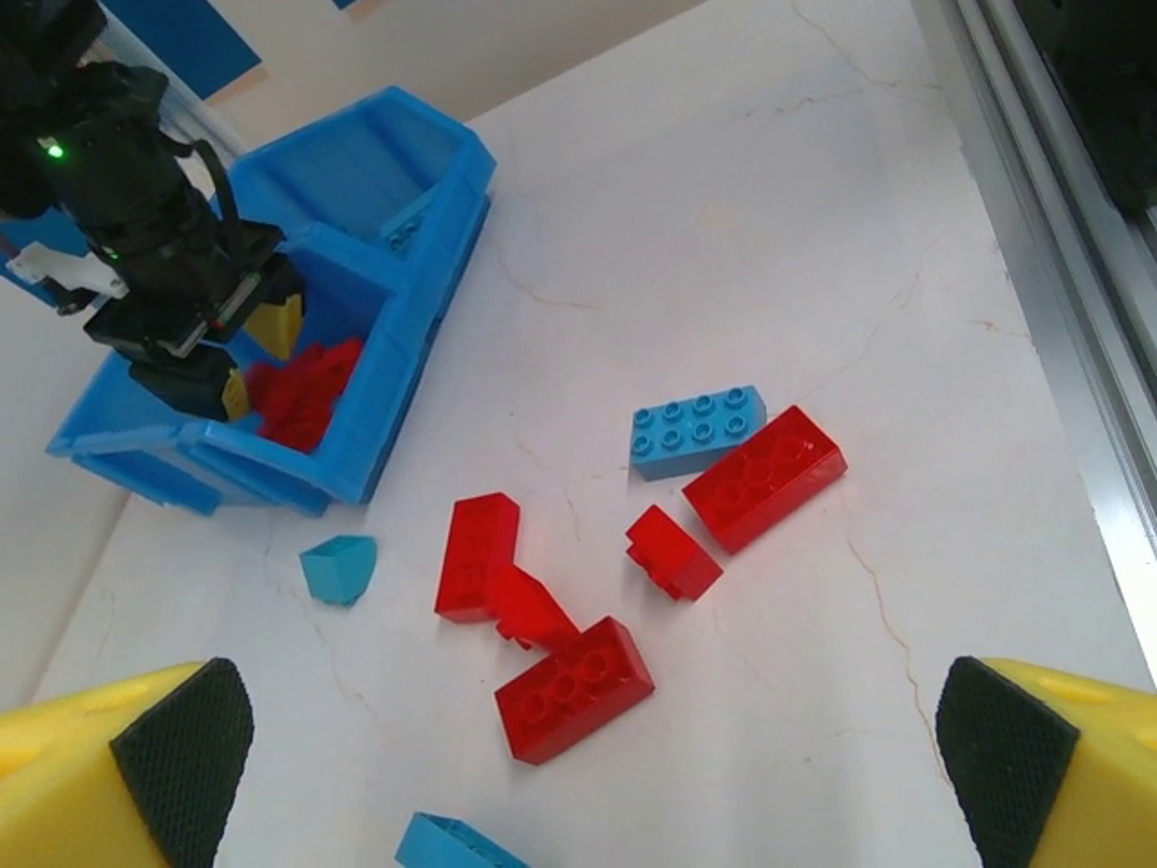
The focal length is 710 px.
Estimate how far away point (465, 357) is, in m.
0.495
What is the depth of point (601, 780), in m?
0.293
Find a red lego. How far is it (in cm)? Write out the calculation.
Location: (588, 682)
Edges: (508, 735), (636, 650)
Apparent size = √((636 − 508)² + (735 − 650)²) = 154 px
Physical size ≈ 6.6 cm
Distance = focal length × physical size ÷ apparent size = 710 × 6.6 ÷ 154 = 30.4 cm
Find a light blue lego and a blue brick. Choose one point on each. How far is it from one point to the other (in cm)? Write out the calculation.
Light blue lego: pixel (680, 438), depth ≈ 33.9 cm
Blue brick: pixel (338, 568), depth ≈ 40.9 cm
Offset across the image ≈ 20.2 cm
Depth offset = 40.9 − 33.9 = 7.0 cm
Distance = √(offset across the image² + depth offset²) = √(20.2² + 7.0²) = 21.4 cm
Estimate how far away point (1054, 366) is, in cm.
29.2
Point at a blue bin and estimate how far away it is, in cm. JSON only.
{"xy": [384, 290], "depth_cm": 47.4}
